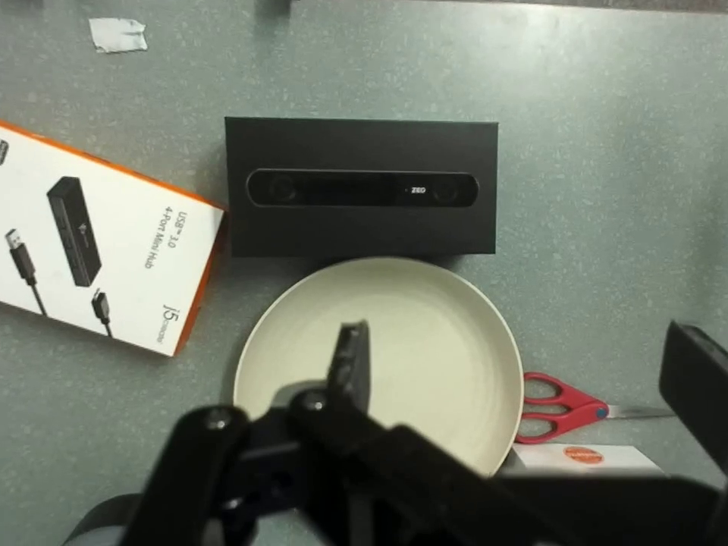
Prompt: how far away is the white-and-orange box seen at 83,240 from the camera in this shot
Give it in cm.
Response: 44.4 cm

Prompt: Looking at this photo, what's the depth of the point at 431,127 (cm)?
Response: 42.7 cm

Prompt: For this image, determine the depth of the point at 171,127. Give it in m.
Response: 0.468 m

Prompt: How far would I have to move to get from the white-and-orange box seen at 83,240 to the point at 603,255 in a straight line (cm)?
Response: 44.4 cm

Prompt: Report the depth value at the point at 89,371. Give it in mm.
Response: 496 mm

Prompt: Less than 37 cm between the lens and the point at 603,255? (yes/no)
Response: no

